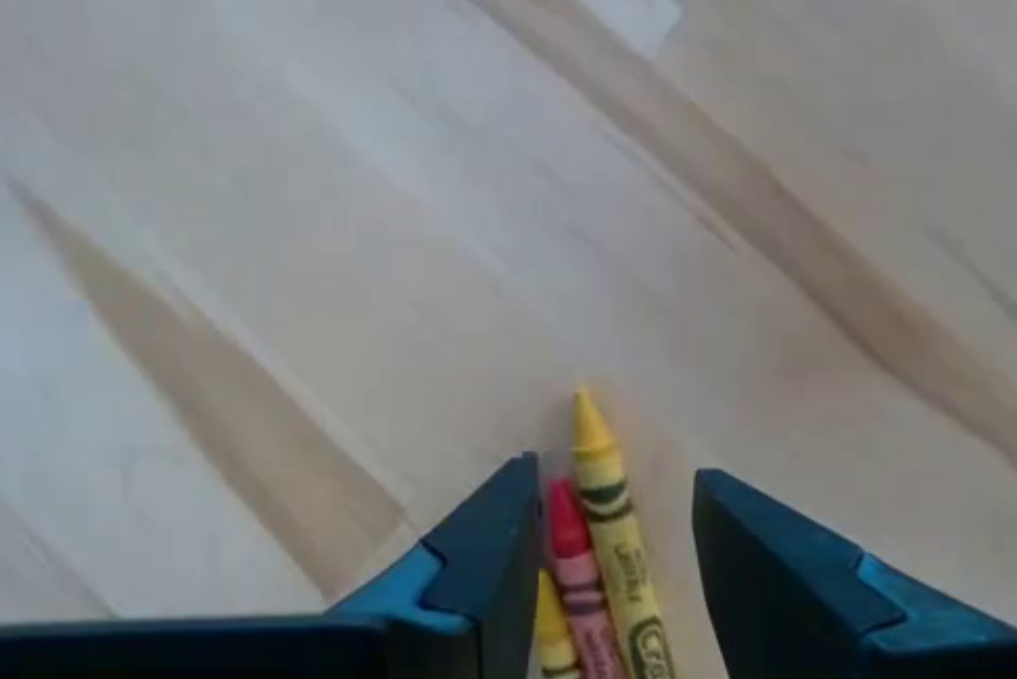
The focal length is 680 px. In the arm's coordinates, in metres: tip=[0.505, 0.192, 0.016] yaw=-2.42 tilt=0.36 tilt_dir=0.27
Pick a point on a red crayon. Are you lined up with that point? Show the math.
Red crayon: pixel (581, 609)
Spot straight below the gripper: (651, 465)
Error right in the picture ~ -0.010 m
Error up in the picture ~ -0.027 m
Picture right, in the arm's axes = (cos(yaw), sin(yaw)) = (cos(-2.42), sin(-2.42)) = (-0.751, -0.661)
Picture up, in the arm's axes = (-sin(yaw), cos(yaw)) = (0.661, -0.751)
Move = error right * picture right + error up * picture up = -0.010 * (-0.751, -0.661) + (-0.027) * (0.661, -0.751) = (-0.010, 0.027) m
Goal = tip + move = (0.505, 0.192) + (-0.010, 0.027) = (0.495, 0.219) m
Length of the move = sqrt((-0.010)**2 + 0.027**2) = 0.029 m
Lined up (within 0.02 m)? 0.029 >= 0.02, so no
